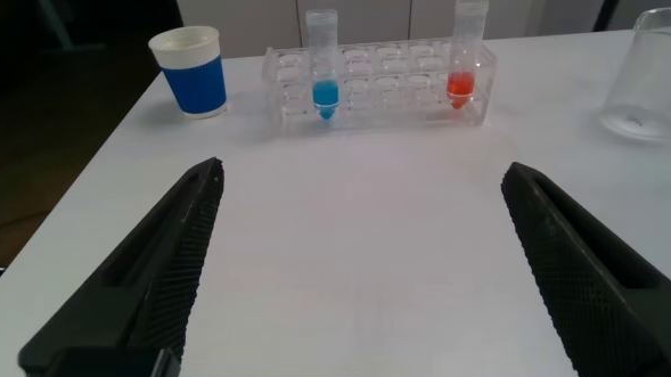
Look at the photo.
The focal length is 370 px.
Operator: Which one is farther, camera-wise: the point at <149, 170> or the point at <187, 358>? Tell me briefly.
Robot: The point at <149, 170>.
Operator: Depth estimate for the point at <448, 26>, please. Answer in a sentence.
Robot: The depth is 48.7 in.
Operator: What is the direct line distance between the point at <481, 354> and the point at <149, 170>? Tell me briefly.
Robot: Around 13.5 in.
